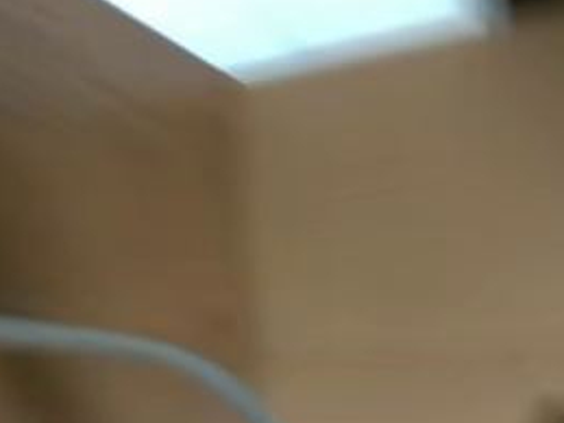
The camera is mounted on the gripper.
**Need depth of the surface at (x=249, y=131) from the camera. Round it.**
104 cm

**Check whether the surface at (x=138, y=358) lies at a greater depth than the surface at (x=349, y=219).**
no

**For my depth test, please say which of the surface at (x=48, y=116) and the surface at (x=192, y=44) is the farther object.**
the surface at (x=192, y=44)

**Distance from the surface at (x=138, y=358) to the surface at (x=192, y=44)? Round it.**
40 cm

**What is the distance between the surface at (x=48, y=116) and the surface at (x=323, y=271), measured point to point? Round it.**
46 cm

**What's the as-the-crow-flies distance from the surface at (x=349, y=219) to the surface at (x=249, y=131)? Round it.**
20 cm

